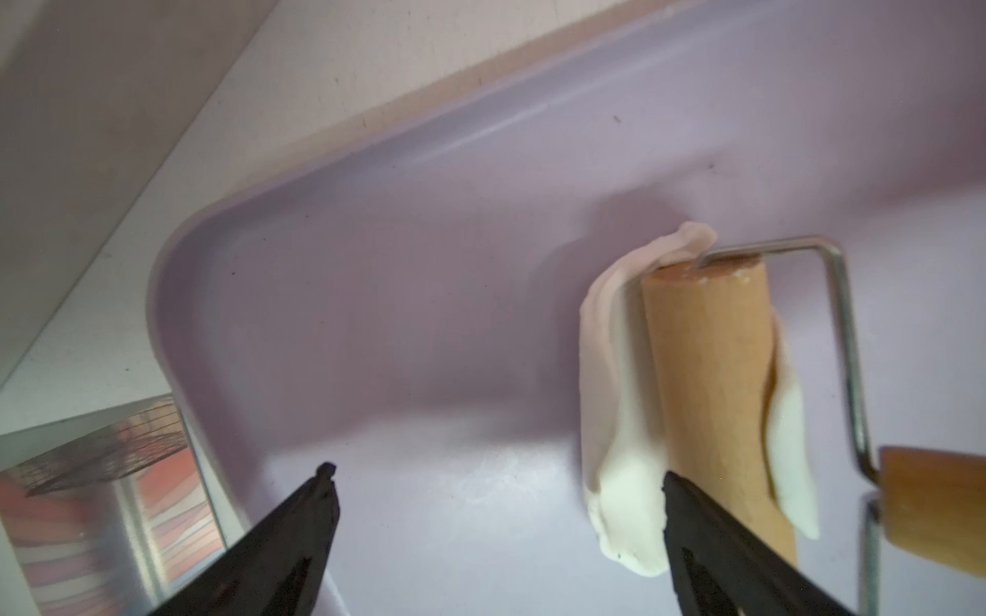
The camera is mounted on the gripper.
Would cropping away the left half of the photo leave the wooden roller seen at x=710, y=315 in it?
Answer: Yes
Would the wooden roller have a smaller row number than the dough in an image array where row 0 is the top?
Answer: Yes
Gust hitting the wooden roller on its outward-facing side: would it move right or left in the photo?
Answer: Left
